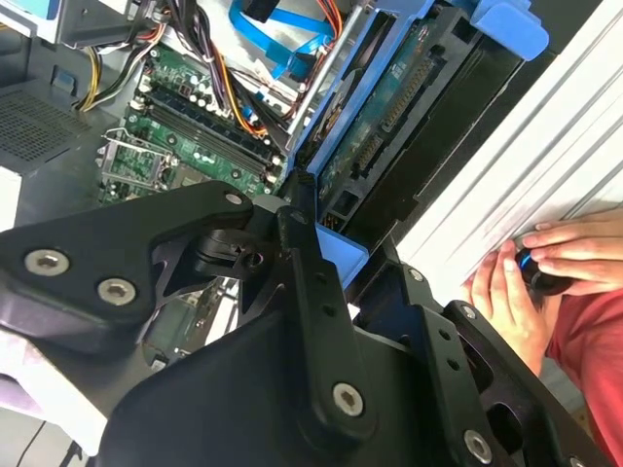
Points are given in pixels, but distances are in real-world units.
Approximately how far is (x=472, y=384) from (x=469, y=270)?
0.444 meters

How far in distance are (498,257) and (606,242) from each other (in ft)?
0.344

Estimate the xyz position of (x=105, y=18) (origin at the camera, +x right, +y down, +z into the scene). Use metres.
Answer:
(-0.143, -0.149, 0.268)

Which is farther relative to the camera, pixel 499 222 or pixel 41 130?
pixel 499 222

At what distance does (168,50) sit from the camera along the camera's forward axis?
366 millimetres

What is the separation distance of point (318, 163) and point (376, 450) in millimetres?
109

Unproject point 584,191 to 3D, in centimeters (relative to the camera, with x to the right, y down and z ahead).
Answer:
(30.6, -4.5, 42.5)

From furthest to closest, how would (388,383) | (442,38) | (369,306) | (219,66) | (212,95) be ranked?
(212,95) > (219,66) > (369,306) > (442,38) > (388,383)

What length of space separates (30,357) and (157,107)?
1.207ft

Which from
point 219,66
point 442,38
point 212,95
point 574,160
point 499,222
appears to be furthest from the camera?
point 499,222

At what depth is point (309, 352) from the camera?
67 millimetres

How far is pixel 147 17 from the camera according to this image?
317 millimetres

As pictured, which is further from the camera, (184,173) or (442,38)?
(184,173)

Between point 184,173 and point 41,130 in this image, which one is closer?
point 41,130

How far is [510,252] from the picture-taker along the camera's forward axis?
1.463 feet

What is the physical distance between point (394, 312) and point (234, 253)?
4.9 cm

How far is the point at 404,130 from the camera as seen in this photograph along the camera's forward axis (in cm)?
11.5

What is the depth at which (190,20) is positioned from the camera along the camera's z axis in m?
0.284

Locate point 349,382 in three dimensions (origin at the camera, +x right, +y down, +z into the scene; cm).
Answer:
(0.7, 2.6, 6.6)

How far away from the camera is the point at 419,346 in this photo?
89 mm

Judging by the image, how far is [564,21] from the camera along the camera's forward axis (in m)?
0.196

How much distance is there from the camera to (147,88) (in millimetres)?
369

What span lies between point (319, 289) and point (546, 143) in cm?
41.4
